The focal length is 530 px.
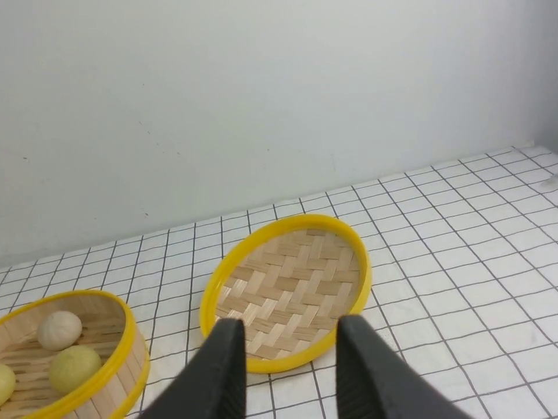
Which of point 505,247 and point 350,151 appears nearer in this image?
point 505,247

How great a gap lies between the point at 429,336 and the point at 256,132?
451 millimetres

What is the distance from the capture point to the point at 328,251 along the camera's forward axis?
660 millimetres

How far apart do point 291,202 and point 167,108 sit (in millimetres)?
263

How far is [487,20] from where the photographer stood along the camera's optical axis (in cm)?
83.6

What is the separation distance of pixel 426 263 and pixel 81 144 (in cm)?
57.1

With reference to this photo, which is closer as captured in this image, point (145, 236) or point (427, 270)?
point (427, 270)

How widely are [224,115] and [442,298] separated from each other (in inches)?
17.70

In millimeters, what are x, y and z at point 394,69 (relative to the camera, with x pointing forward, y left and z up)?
(855, -185, 224)

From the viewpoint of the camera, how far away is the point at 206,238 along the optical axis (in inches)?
34.61

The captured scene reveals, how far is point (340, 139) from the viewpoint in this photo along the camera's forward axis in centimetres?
90.0

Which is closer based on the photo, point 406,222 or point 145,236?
point 406,222

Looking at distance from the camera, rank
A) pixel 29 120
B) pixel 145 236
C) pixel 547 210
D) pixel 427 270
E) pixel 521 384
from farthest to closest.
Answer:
pixel 145 236 → pixel 29 120 → pixel 547 210 → pixel 427 270 → pixel 521 384

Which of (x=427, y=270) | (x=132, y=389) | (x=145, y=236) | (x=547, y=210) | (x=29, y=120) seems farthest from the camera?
(x=145, y=236)

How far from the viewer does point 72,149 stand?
0.862 meters

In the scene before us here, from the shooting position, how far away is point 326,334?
0.571m

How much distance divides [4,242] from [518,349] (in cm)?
83.2

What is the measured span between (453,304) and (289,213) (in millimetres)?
349

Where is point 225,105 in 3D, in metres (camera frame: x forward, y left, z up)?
(0.852, 0.087, 0.169)

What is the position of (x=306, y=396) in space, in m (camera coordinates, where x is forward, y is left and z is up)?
(0.538, -0.028, -0.191)

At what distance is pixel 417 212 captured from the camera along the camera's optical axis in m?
0.807

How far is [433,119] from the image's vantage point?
0.903 metres

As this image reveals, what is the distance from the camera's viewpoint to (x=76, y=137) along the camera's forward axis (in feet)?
2.800
